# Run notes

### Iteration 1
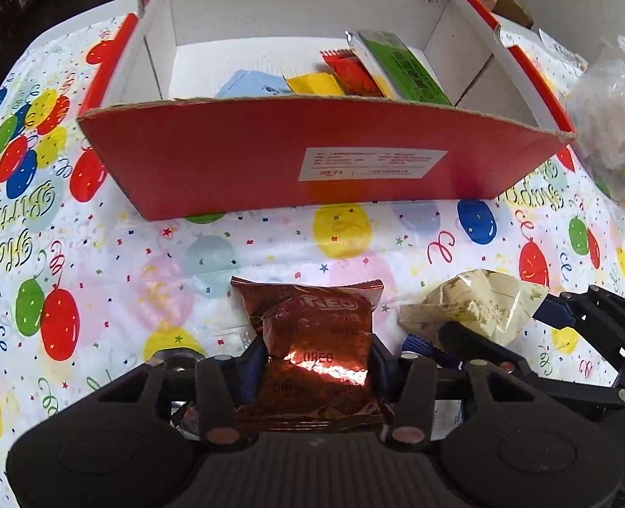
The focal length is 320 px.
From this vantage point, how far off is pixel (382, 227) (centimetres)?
Approx. 22 centimetres.

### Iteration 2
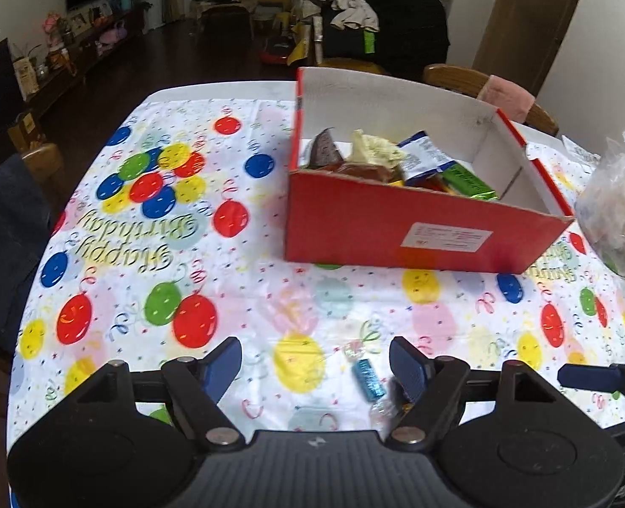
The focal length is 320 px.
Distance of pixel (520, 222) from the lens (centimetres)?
Approx. 24 centimetres.
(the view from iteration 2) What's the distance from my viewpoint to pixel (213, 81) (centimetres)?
Approx. 201 centimetres.
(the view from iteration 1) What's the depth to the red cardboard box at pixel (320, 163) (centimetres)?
Approx. 16 centimetres.
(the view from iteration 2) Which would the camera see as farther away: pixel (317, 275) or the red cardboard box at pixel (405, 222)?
Pixel (317, 275).
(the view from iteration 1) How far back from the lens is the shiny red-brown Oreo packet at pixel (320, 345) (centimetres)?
Approx. 13 centimetres.
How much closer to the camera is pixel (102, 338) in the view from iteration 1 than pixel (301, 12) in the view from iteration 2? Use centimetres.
181 centimetres.
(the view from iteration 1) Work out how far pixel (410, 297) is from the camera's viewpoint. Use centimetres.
Approx. 21 centimetres.
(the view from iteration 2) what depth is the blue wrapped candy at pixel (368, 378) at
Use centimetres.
Approx. 23 centimetres.
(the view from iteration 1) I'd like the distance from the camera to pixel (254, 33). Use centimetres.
Approx. 26 centimetres.
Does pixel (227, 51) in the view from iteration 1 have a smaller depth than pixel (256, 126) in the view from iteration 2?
Yes.
